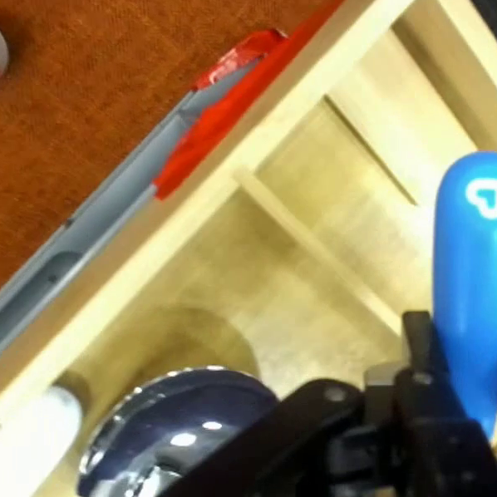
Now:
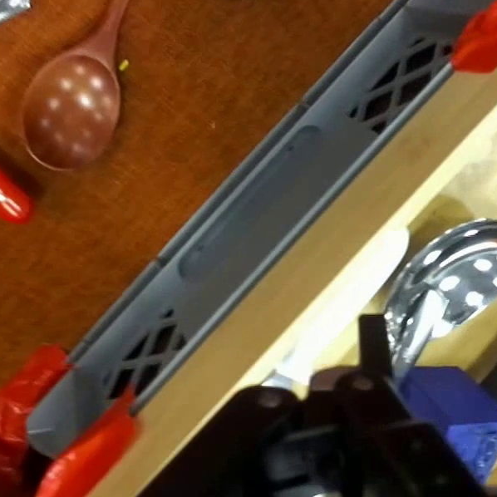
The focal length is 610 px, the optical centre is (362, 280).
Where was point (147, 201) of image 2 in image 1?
out of view
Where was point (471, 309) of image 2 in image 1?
hidden
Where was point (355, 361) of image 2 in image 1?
out of view
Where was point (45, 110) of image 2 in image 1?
out of view
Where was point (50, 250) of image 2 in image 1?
out of view
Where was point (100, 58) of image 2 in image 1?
out of view
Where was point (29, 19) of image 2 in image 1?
out of view
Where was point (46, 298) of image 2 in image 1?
out of view
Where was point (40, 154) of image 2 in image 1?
out of view
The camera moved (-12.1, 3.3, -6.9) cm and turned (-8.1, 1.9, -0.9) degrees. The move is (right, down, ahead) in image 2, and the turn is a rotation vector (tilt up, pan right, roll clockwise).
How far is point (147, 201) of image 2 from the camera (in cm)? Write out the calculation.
In image 1: out of view, so can't triangulate
Depth ≈ 35.8 cm
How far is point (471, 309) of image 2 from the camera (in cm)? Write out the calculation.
In image 1: hidden, so can't triangulate
Depth ≈ 30.1 cm
